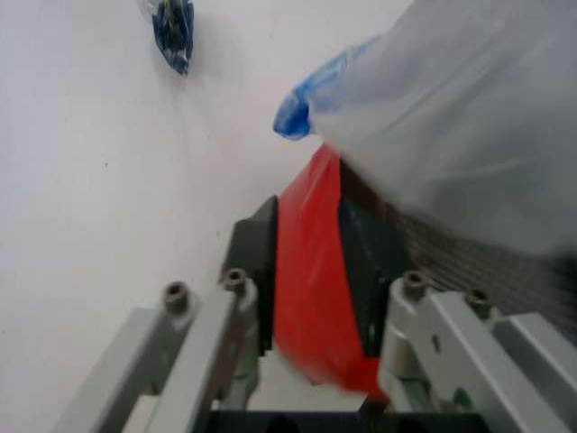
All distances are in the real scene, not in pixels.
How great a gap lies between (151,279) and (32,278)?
0.377 ft

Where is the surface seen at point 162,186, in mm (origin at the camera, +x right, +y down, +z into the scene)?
(-152, -30, 359)

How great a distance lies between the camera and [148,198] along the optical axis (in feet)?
1.155

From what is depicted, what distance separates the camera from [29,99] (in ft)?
0.957

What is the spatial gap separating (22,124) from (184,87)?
16.4 centimetres

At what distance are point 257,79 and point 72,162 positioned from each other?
0.237 meters

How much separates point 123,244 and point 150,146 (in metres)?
0.092

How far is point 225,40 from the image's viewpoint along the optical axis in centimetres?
38.6

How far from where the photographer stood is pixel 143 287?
1.168 feet

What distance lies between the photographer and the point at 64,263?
0.315m

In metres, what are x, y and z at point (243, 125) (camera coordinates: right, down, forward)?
(-0.059, -0.097, 0.407)

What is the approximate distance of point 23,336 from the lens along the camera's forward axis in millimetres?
302

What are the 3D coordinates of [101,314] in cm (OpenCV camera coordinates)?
(-21.3, 8.2, 33.5)

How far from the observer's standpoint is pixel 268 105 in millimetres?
424

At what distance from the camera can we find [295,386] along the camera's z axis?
47.6 centimetres

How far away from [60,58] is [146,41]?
8.6 centimetres

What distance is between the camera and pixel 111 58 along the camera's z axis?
324 mm

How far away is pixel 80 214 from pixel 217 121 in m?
0.178
